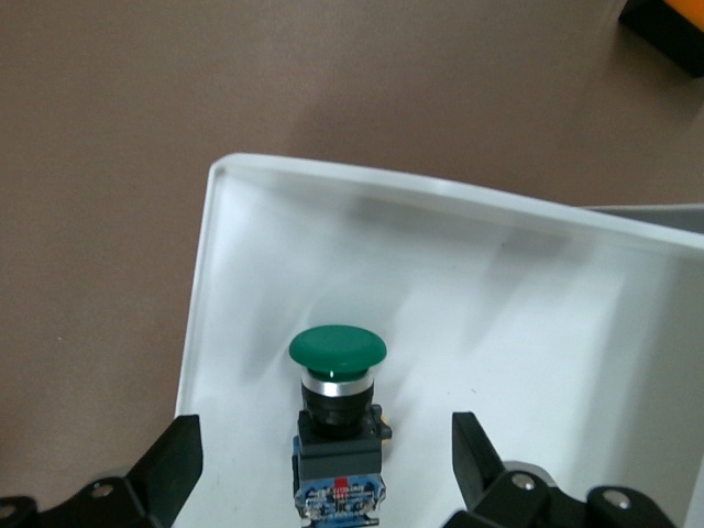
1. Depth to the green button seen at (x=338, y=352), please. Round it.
7 in
